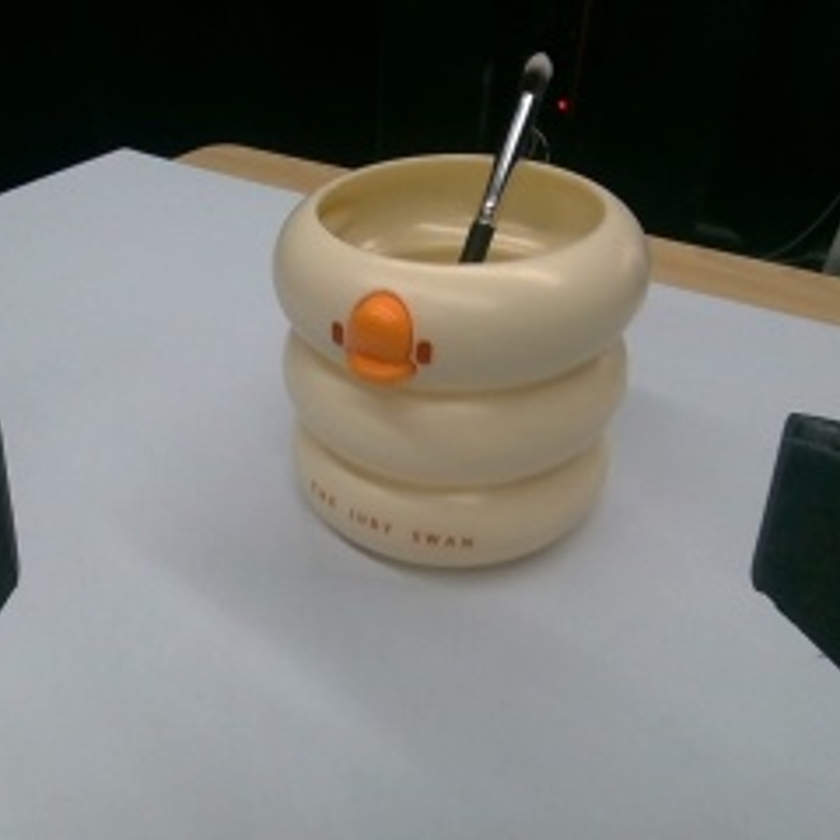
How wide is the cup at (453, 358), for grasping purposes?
Approximately 9.5 cm.

